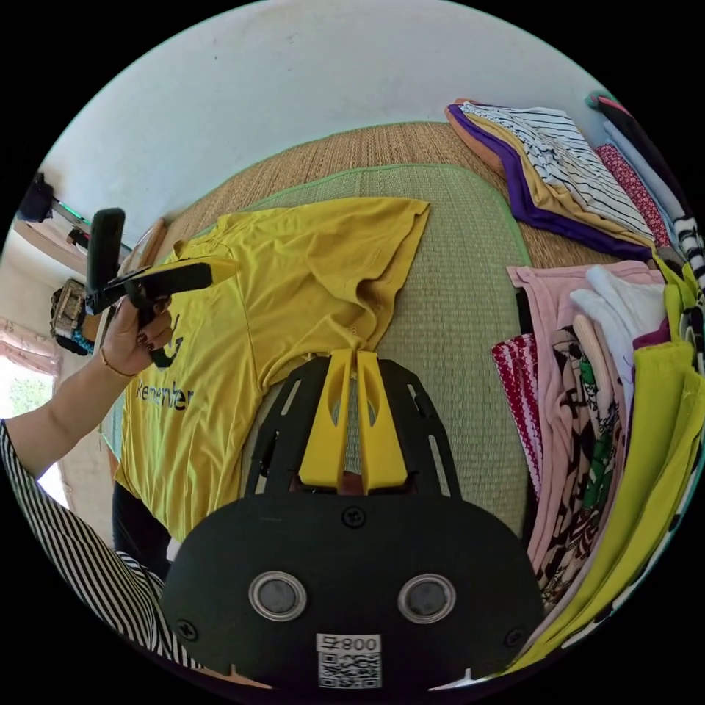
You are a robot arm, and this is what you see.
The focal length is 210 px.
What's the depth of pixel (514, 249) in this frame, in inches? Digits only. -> 7.9
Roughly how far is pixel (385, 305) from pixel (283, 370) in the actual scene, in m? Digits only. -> 0.148
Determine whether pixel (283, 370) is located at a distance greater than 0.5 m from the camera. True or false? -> false
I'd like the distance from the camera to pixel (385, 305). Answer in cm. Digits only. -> 22.9
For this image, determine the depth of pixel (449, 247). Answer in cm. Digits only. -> 22.6
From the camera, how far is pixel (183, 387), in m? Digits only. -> 0.306
